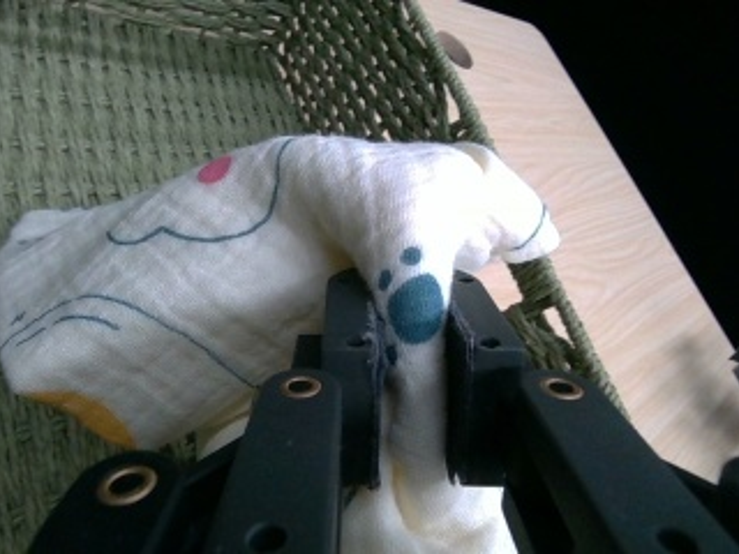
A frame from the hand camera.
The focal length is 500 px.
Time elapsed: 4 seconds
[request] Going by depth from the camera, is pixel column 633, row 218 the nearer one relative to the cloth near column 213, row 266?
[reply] no
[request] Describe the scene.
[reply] A black gripper is holding a white printed cloth over a green woven basket. The basket rests on a light wood-grain surface, and the area beyond it is dark.
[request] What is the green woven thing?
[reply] It looks like a basket.
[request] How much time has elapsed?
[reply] 4 seconds have elapsed.
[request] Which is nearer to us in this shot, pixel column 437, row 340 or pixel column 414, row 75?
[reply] pixel column 437, row 340
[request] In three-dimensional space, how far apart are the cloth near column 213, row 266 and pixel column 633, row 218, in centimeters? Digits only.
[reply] 59.9
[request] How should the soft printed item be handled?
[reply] Grip gently and avoid snagging it.
